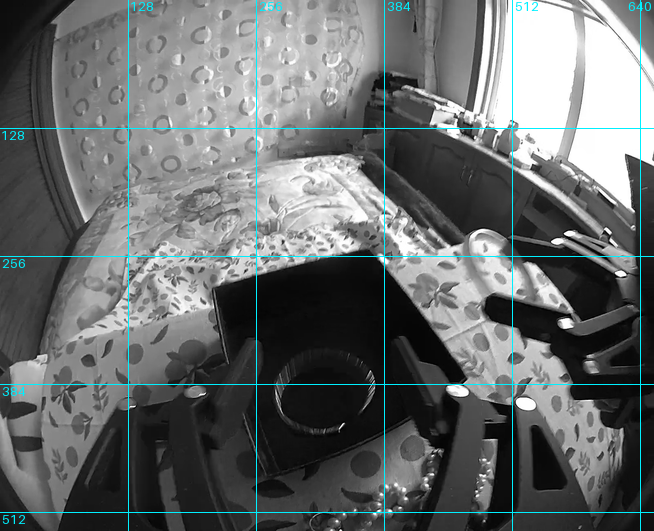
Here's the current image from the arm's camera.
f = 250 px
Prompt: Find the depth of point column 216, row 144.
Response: 1528 millimeters

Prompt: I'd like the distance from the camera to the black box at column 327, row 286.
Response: 199 millimeters

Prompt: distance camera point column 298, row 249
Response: 691 millimeters

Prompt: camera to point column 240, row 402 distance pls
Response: 80 millimeters

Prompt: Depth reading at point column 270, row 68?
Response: 1273 millimeters

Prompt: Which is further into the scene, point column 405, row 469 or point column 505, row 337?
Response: Point column 505, row 337

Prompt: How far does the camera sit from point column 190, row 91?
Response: 1158 millimeters

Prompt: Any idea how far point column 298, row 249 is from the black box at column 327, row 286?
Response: 506 millimeters

